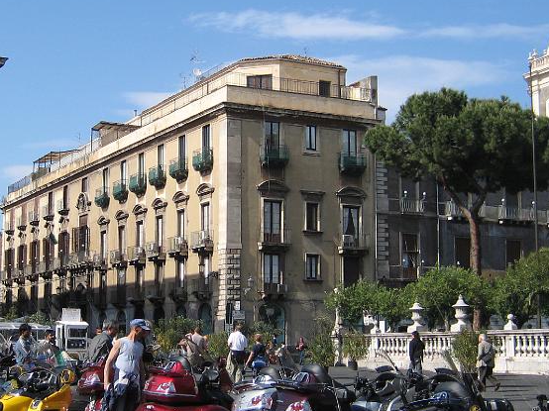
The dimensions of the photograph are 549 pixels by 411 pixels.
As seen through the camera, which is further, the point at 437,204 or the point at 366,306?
the point at 437,204

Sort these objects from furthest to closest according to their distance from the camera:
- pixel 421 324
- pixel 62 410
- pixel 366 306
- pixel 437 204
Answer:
pixel 437 204, pixel 366 306, pixel 421 324, pixel 62 410

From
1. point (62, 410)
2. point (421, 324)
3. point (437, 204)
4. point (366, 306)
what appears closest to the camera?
point (62, 410)

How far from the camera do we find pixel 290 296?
45313 millimetres

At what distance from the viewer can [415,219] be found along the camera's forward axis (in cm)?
5010

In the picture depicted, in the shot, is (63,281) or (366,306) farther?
(63,281)

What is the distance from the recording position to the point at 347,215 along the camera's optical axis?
47566 millimetres

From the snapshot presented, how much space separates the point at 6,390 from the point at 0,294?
64.8 m

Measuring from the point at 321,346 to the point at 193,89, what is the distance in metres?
26.0

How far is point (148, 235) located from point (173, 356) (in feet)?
129

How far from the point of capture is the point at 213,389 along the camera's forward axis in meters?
10.8

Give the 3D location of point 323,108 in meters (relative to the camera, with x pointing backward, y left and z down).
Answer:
(-48.05, -2.42, -4.84)

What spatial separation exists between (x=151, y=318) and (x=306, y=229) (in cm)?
998

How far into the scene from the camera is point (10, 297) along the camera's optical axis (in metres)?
68.2

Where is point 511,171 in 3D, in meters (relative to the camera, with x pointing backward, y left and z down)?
(-46.26, -11.15, -1.58)

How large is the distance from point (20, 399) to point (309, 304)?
36341 mm

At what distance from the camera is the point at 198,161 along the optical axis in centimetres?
4600

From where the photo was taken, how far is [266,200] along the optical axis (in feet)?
149

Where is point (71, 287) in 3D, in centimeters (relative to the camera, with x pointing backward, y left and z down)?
(-5783, 1242, 505)

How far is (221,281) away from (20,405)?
3448 centimetres

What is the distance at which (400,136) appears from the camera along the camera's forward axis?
46.5 metres

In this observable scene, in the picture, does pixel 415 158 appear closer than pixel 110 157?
Yes

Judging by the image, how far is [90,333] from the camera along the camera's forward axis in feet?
171
